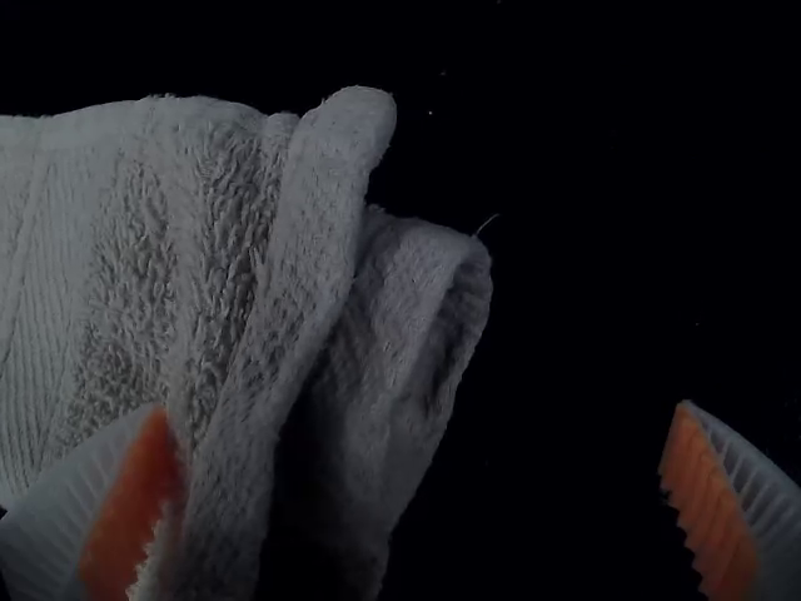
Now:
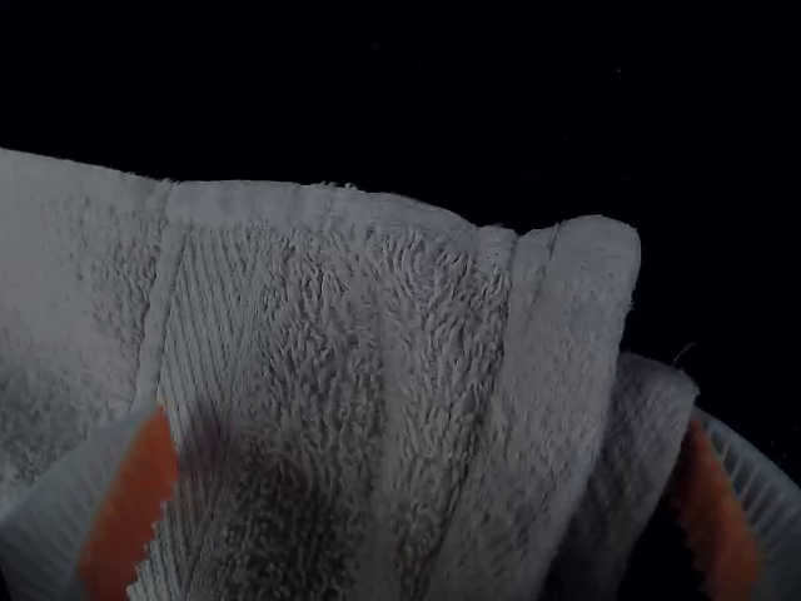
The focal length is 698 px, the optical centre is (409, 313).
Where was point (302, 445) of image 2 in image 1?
[125, 324]
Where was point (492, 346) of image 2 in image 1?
[267, 213]
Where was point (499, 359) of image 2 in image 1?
[272, 224]
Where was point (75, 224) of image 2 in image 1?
out of view
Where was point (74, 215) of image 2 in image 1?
out of view
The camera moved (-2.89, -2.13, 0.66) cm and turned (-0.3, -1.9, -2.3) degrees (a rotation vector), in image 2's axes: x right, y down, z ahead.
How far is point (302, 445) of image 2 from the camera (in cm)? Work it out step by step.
Match in image 1: (125, 324)
Lens distortion: too large to triangulate
Depth by eye ≈ 11.0 cm
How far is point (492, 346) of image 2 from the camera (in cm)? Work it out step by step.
Match in image 1: (267, 213)
Lens distortion: small
Without the rotation = (267, 213) rotated by (0.3, 1.9, 2.3) degrees = (295, 205)
Shift in x = 295 - 492 = -197 px
Pixels from centre = 295 - 409 = -114 px
Depth = (focal length × move right - pixels from centre × move ahead) / shift = (698 × (-2.89) - (-114) × 0.66) / (-197) = (-2017.22 - (-75.24)) / (-197) = -1941.98 / (-197) = 9.9 cm
